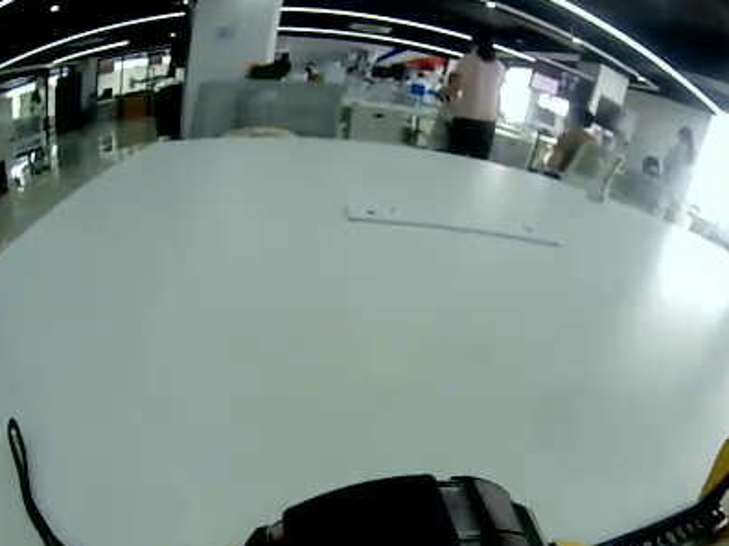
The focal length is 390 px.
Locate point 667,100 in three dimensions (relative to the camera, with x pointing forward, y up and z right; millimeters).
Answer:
(4199, 3013, 4328)

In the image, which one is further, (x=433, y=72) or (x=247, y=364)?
(x=433, y=72)

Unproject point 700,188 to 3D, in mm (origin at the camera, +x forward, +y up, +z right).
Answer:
(3648, 1452, 4253)

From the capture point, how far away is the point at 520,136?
11.052 feet

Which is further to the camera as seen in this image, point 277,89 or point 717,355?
point 277,89

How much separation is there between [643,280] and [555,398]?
38.5 cm

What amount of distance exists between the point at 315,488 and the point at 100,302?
0.231m

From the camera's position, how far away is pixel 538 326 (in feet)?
0.987

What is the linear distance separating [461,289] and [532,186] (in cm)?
66.7

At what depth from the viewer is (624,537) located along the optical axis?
0.124 metres

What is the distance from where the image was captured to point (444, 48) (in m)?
5.288

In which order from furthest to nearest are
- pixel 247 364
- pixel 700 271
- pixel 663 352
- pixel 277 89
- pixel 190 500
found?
pixel 277 89
pixel 700 271
pixel 663 352
pixel 247 364
pixel 190 500

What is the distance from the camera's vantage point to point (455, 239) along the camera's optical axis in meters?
0.441

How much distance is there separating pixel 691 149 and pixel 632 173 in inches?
51.19

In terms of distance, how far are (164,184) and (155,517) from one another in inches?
20.34

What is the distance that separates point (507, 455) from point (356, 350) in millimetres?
113

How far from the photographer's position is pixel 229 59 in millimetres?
4642

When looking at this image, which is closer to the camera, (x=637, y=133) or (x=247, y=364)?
(x=247, y=364)

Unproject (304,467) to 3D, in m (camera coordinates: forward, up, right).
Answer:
(0.162, -0.088, -0.030)

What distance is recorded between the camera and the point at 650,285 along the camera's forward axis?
17.99 inches

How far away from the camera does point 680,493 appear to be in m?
0.153

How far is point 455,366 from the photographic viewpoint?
240mm

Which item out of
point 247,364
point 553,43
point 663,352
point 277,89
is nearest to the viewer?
point 247,364
